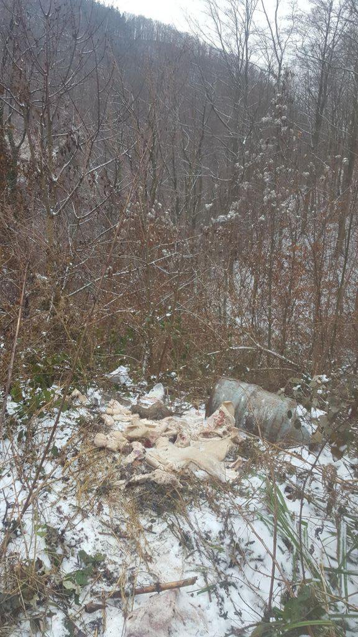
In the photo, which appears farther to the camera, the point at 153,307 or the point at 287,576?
the point at 153,307

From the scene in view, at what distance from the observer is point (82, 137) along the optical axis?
666 centimetres

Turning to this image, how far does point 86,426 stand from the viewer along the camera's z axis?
3164 millimetres

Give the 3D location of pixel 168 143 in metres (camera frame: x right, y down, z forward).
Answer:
(-0.22, -3.68, 8.70)

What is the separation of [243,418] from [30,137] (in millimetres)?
3679

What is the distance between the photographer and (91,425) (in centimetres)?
317

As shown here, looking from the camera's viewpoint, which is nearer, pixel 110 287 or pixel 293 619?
pixel 293 619

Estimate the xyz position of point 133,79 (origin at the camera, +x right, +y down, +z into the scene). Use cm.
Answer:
(-97, -508, 879)

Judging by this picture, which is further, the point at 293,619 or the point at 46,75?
the point at 46,75

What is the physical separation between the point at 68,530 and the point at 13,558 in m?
0.31

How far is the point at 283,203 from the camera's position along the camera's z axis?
16.0 ft

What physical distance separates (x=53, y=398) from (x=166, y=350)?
6.04ft

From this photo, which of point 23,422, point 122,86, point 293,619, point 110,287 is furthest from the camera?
point 122,86

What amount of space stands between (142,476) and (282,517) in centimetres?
87

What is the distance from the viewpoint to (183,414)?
3.73m

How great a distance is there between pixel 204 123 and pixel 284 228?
5426 mm

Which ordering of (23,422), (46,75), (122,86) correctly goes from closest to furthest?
1. (23,422)
2. (46,75)
3. (122,86)

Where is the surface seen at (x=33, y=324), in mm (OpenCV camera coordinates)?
(-1343, 54, 3809)

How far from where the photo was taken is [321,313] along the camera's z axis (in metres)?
5.02

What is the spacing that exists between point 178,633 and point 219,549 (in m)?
0.47

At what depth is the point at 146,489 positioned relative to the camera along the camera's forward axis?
2.55m

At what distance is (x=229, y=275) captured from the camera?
17.7 feet

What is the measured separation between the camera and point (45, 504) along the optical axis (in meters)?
2.34
